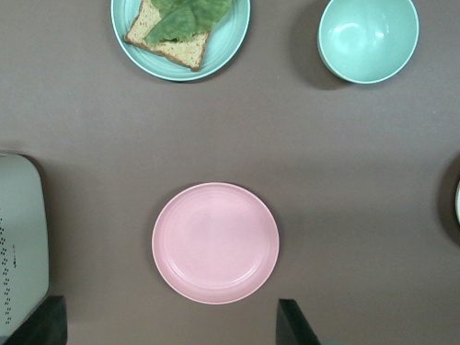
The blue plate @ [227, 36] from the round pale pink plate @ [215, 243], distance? ~32 cm
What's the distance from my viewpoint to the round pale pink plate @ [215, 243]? Its depth is about 58 cm.
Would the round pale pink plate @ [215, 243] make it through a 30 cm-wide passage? yes
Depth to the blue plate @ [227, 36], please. Roughly 53 cm from the viewpoint.
